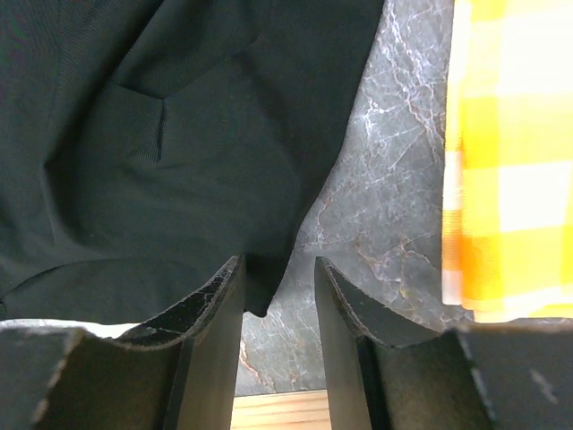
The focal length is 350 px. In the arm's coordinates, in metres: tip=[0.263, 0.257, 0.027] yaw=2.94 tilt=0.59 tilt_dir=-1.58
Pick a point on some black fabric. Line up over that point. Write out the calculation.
Black fabric: at (172, 129)
Where the gripper would land: (282, 257)
Error right in the image ≈ -0.049 m
Error up in the image ≈ 0.054 m
Image right, in the arm's axes = (cos(yaw), sin(yaw)) = (cos(2.94), sin(2.94)) = (-0.980, 0.200)
Image up, in the arm's axes = (-sin(yaw), cos(yaw)) = (-0.200, -0.980)
Move = error right · image right + error up · image up = -0.049 · (-0.980, 0.200) + 0.054 · (-0.200, -0.980) = (0.037, -0.063) m
New position = tip + move = (0.263, 0.257) + (0.037, -0.063) = (0.300, 0.194) m
Length of the move = √(0.037² + (-0.063)²) = 0.073 m
Lined up to begin with (within 0.02 m)? 0.073 ≥ 0.02, so no
